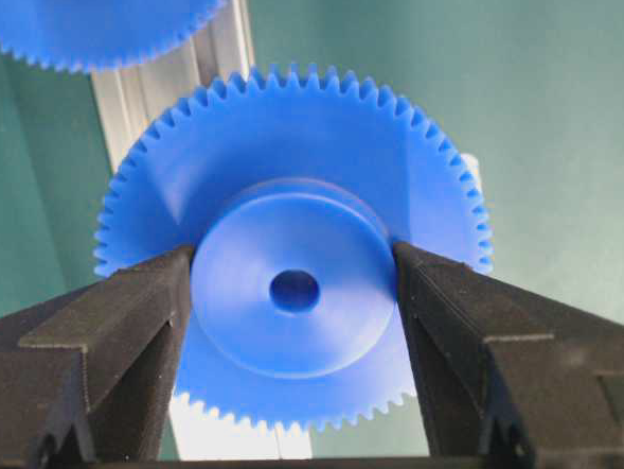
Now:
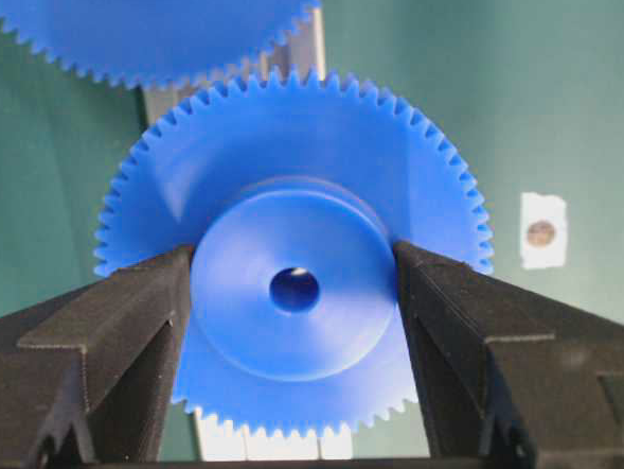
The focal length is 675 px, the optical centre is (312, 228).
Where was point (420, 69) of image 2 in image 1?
[337, 47]
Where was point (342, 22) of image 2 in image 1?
[266, 8]
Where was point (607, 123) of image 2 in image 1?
[508, 89]
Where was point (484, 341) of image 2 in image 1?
on the gripper
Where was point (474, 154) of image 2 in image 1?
hidden
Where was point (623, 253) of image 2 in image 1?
[534, 206]
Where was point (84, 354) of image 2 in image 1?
on the gripper
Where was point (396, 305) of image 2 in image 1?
moved
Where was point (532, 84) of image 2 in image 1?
[438, 56]
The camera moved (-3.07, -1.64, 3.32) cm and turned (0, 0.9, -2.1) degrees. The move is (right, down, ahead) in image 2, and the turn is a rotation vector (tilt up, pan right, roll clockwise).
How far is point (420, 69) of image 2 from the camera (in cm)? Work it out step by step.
Same point in image 1: (337, 47)
Lens distortion: small
With the camera's turn undone = (337, 47) rotated by (0, -0.9, 2.1) degrees = (333, 48)
Disparity in x = 333 - 420 = -87 px
Pixels from centre = 333 - 312 = 21 px
Depth = (focal length × move right - pixels from centre × move ahead) / disparity = (675 × (-3.07) - 21 × 3.32) / (-87) = (-2072.25 - 69.72) / (-87) = -2141.97 / (-87) = 24.6 cm
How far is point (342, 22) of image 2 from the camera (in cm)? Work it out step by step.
Same point in image 1: (266, 8)
Lens distortion: small
With the camera's turn undone = (266, 8) rotated by (0, -0.9, 2.1) degrees = (263, 6)
Disparity in x = 263 - 342 = -79 px
Pixels from centre = 263 - 312 = -49 px
Depth = (focal length × move right - pixels from centre × move ahead) / disparity = (675 × (-3.07) - (-49) × 3.32) / (-79) = (-2072.25 - (-162.68)) / (-79) = -1909.57 / (-79) = 24.2 cm
